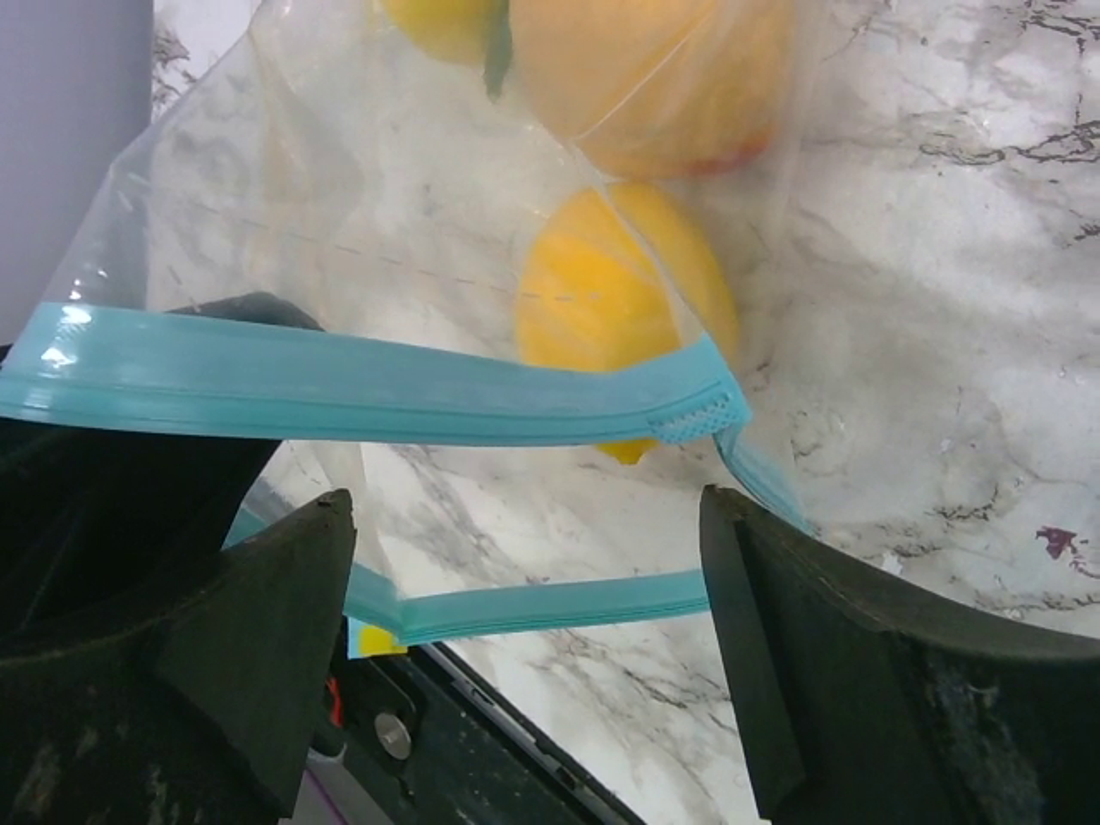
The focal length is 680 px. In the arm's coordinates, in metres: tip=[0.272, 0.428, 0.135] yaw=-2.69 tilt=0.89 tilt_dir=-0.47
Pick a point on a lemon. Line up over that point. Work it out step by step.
Lemon: pixel (593, 310)
Spot straight below the gripper: (733, 417)
Offset right in the image ~ -0.022 m
Offset up in the image ~ 0.040 m
Image right, in the arm's axes = (cos(yaw), sin(yaw)) = (cos(-2.69), sin(-2.69)) = (-0.900, -0.436)
Image up, in the arm's axes = (-sin(yaw), cos(yaw)) = (0.436, -0.900)
Move = offset right * image right + offset up * image up = -0.022 * (-0.900, -0.436) + 0.040 * (0.436, -0.900) = (0.037, -0.026) m
Target = tip + move = (0.272, 0.428) + (0.037, -0.026) = (0.309, 0.402) m
Length of the move = sqrt(0.037**2 + (-0.026)**2) = 0.045 m
Lined up before moving (within 0.02 m)? 0.045 >= 0.02, so no
